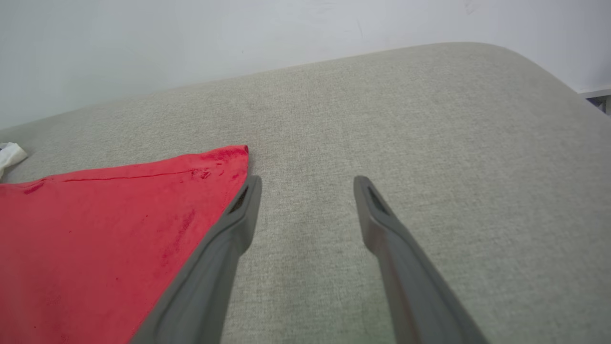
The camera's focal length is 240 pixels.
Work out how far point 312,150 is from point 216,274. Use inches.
Roughly 6 in in a straight line.

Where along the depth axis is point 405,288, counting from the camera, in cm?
The depth is 6 cm.

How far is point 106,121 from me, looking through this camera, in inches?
11 in, roughly.

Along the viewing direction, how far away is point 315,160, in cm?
Maybe 19 cm.

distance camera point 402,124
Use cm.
Roughly 20 cm.

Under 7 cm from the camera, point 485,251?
No

